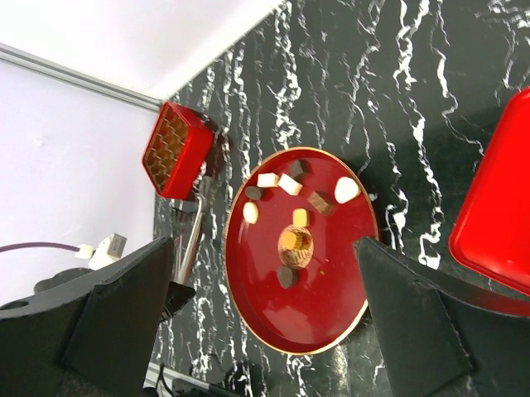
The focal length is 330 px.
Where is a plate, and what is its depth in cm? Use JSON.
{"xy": [302, 318], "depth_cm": 47.3}
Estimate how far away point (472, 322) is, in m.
0.066
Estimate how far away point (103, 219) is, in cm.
84.7
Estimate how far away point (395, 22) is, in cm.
43.3
